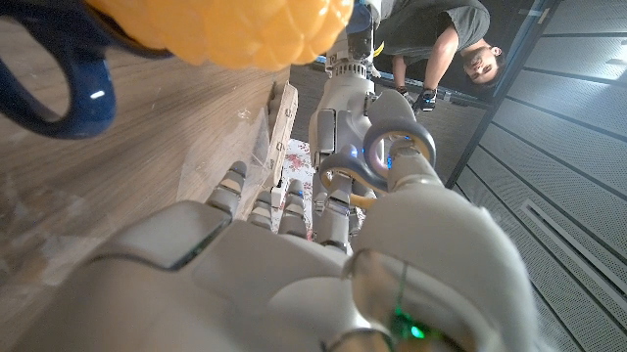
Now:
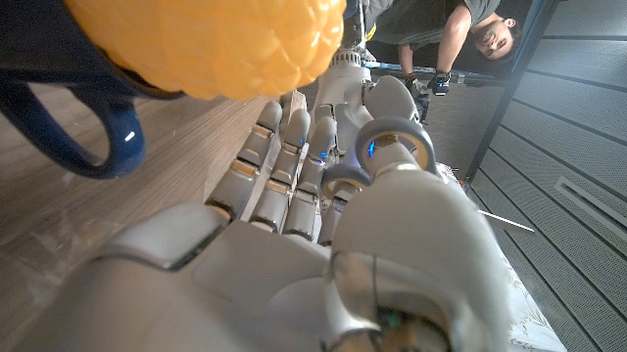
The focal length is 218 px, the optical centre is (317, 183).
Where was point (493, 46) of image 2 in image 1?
[479, 70]
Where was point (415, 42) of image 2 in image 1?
[408, 56]
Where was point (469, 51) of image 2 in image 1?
[457, 72]
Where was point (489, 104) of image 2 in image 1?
[470, 123]
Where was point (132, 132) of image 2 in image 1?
[101, 91]
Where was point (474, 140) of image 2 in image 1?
[454, 156]
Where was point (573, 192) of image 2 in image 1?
[536, 214]
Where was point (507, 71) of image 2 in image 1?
[490, 96]
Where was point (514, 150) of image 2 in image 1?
[489, 169]
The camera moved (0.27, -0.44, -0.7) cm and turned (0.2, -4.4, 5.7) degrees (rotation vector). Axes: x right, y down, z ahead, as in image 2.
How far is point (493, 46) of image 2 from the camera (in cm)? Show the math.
Match in image 1: (479, 70)
Lens distortion: small, but non-square pixels can throw off triangulation
Estimated depth ≈ 161.6 cm
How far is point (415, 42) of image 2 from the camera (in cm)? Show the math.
Match in image 1: (408, 56)
Lens distortion: small, but non-square pixels can throw off triangulation
Estimated depth ≈ 157.9 cm
